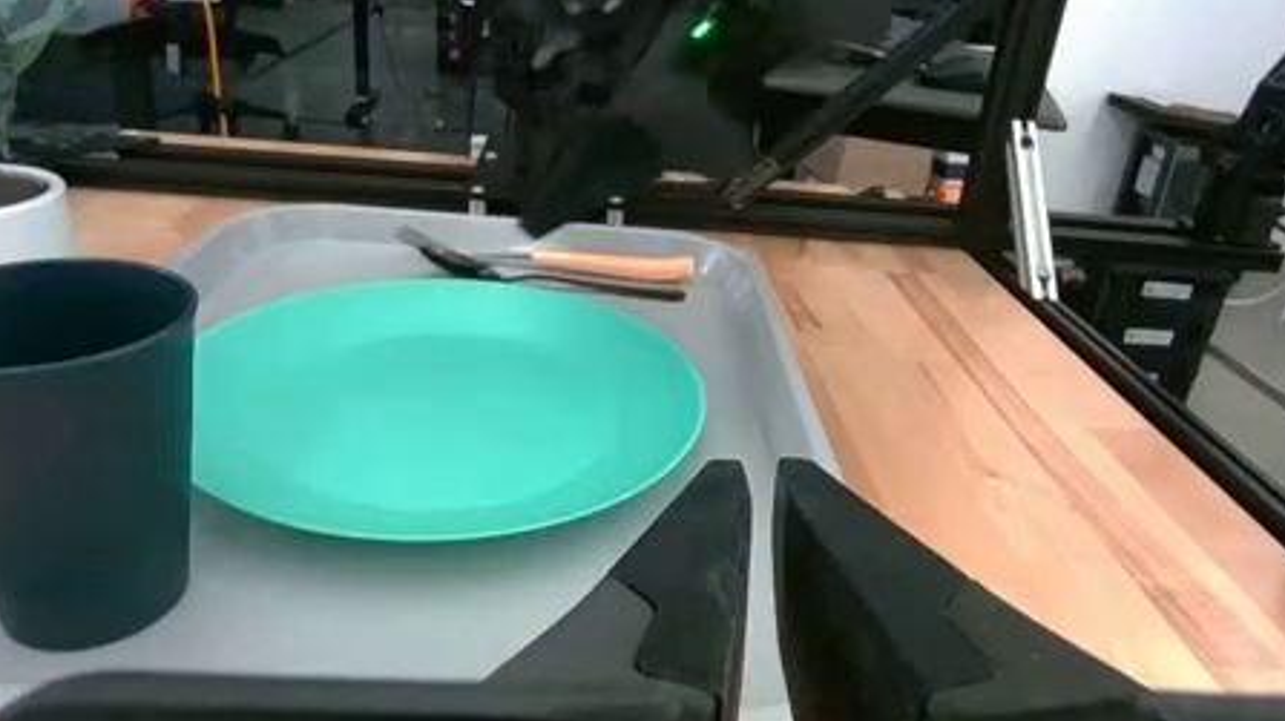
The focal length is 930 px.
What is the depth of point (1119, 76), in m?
3.043
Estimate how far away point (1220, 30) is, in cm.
291.8
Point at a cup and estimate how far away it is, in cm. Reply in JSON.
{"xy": [44, 509], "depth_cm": 26.5}
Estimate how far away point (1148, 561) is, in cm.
40.9
